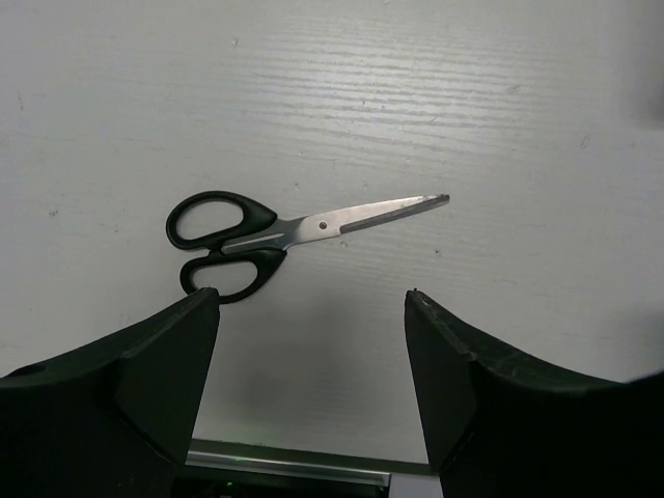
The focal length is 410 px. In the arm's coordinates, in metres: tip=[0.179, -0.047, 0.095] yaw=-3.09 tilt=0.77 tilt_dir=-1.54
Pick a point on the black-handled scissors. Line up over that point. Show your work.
Black-handled scissors: pixel (259, 241)
Going straight down, the gripper lands at: (314, 264)
Error right in the picture ≈ -0.031 m
Error up in the picture ≈ 0.014 m
Picture right, in the arm's axes = (cos(yaw), sin(yaw)) = (cos(-3.09), sin(-3.09)) = (-0.999, -0.052)
Picture up, in the arm's axes = (-sin(yaw), cos(yaw)) = (0.052, -0.999)
Move = error right · picture right + error up · picture up = -0.031 · (-0.999, -0.052) + 0.014 · (0.052, -0.999) = (0.032, -0.012) m
Goal = tip + move = (0.179, -0.047) + (0.032, -0.012) = (0.211, -0.059) m
Distance to move = √(0.032² + (-0.012)²) = 0.034 m
Lined up already (within 0.02 m)? 0.034 ≥ 0.02, so no
